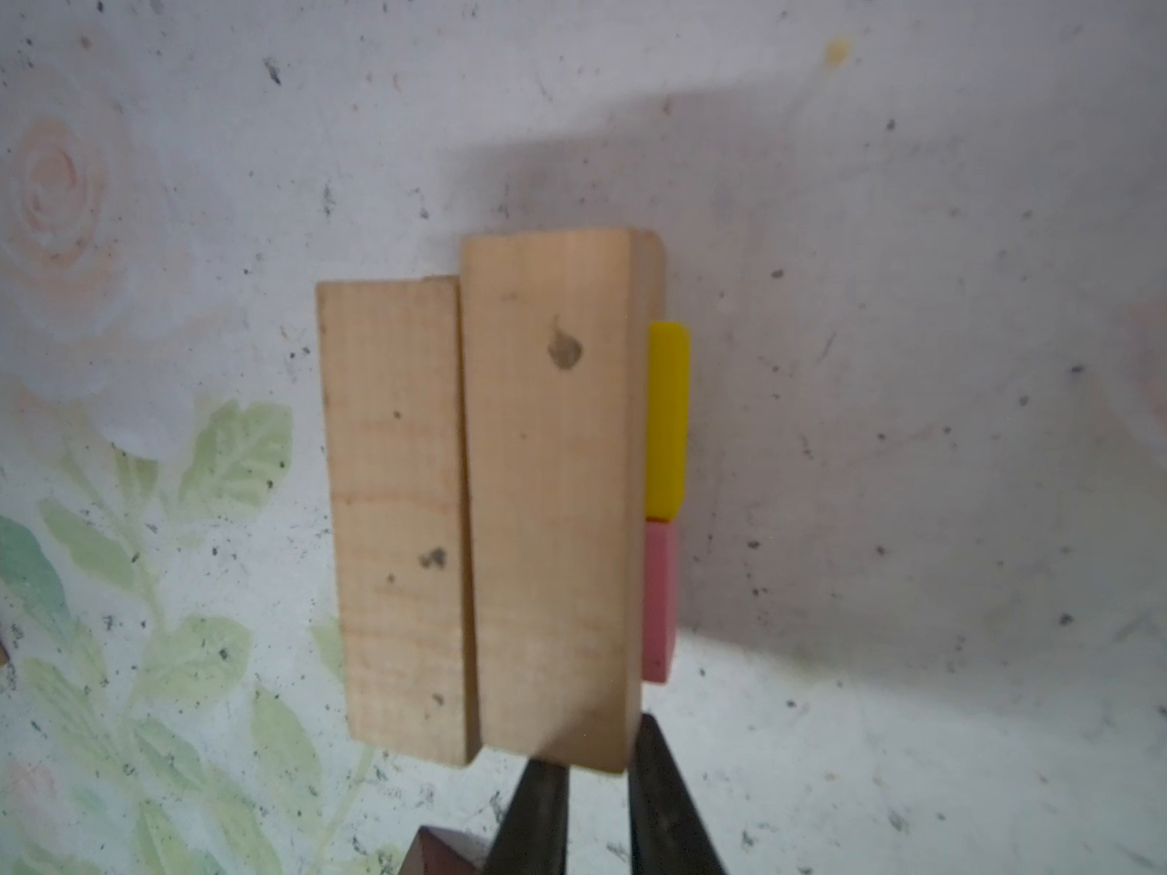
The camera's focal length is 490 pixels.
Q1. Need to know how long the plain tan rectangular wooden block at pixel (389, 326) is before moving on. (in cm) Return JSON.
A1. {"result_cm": 7.3}

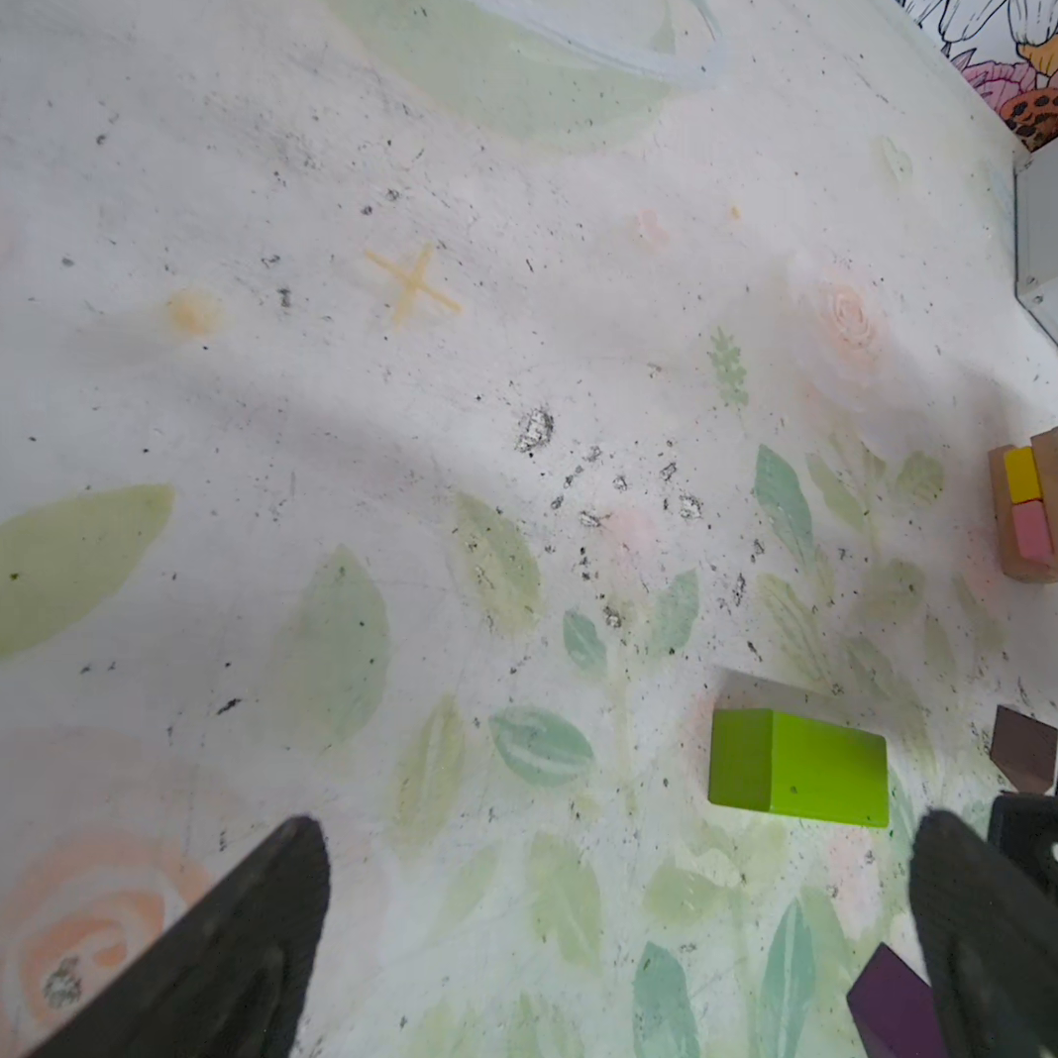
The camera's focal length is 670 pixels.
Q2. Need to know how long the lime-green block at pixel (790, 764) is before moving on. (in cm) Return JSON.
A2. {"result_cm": 6.6}

